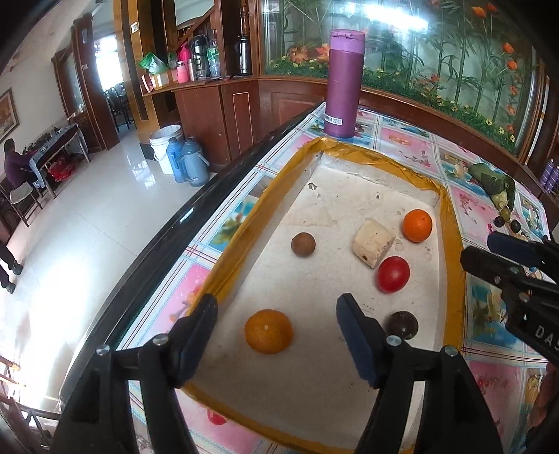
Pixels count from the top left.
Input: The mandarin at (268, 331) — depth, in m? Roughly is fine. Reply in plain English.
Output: Measured from the camera, the mandarin at (268, 331) is 0.13 metres away.
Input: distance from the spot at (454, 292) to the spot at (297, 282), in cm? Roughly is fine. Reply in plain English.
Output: As the crow flies, the spot at (454, 292) to the spot at (297, 282) is 14 centimetres.
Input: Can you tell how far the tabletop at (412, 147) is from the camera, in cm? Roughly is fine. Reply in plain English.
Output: Measured from the camera, the tabletop at (412, 147) is 36 centimetres away.
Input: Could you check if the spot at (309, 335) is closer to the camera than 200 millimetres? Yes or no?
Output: Yes.
